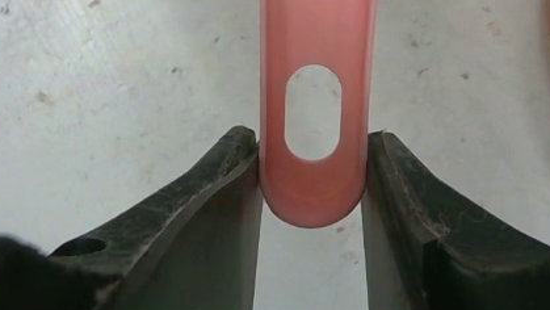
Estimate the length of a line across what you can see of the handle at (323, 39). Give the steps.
Real size ≈ 2.4 cm
Opposite edges: (263, 36), (370, 42)
Apparent size = √((370 - 263)² + (42 - 36)²) = 107 px
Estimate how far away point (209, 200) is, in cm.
9.3
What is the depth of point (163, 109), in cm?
35.4
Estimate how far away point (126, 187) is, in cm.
35.8
